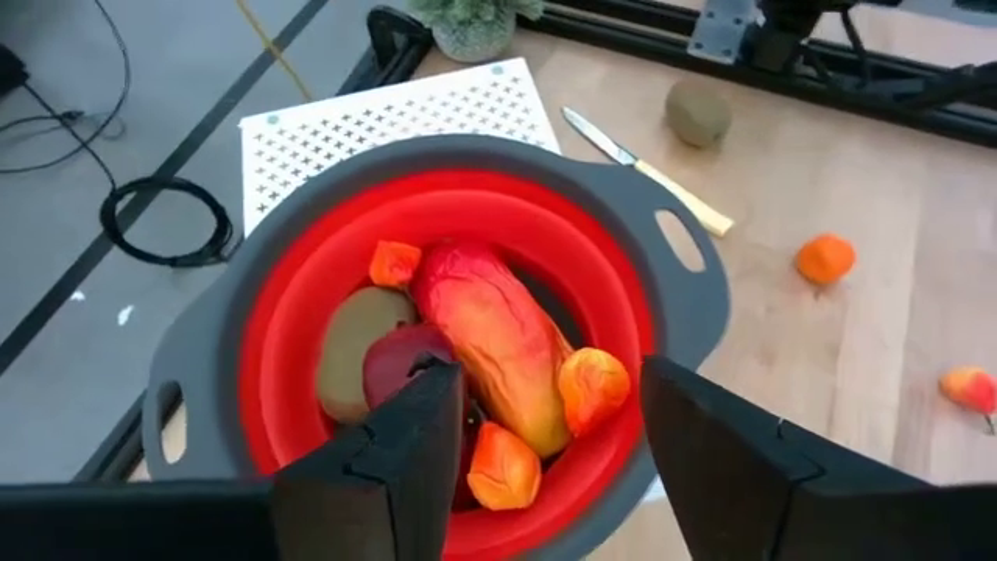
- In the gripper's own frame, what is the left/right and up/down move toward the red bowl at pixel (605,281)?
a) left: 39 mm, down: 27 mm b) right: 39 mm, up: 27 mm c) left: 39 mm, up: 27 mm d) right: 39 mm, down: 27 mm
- d
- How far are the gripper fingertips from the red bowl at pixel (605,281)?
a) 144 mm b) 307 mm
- a
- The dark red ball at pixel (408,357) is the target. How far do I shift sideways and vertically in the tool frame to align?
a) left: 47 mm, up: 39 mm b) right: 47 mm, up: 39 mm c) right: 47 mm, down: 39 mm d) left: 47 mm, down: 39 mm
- d
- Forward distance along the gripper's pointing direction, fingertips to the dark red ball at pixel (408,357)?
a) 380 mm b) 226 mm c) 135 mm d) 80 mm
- d
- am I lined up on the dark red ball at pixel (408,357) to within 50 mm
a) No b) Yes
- a
